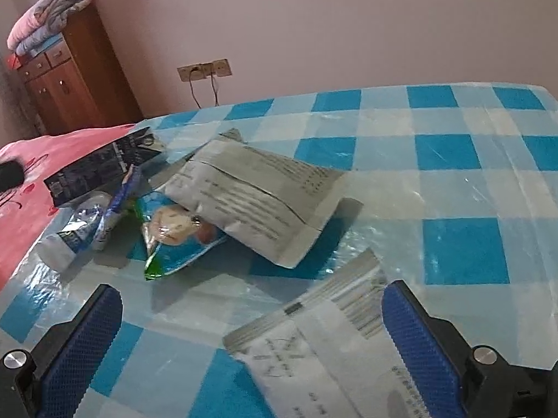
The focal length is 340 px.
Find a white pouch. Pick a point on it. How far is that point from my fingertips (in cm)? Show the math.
Where the fingertips would meet: pixel (258, 287), depth ~ 12.9 cm
White pouch: pixel (275, 203), depth ~ 21.3 cm
Forward = object depth - fingertip depth = 21.3 - 12.9 = 8.4 cm
Right of the fingertips ~ 1.1 cm
Down from the fingertips ~ -3.1 cm
Total distance = sqrt(forward**2 + right**2 + down**2) = sqrt(8.4**2 + 1.1**2 + (-3.1)**2) = 9.0 cm
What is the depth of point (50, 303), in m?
0.24
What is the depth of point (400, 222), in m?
0.21
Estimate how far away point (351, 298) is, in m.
0.16
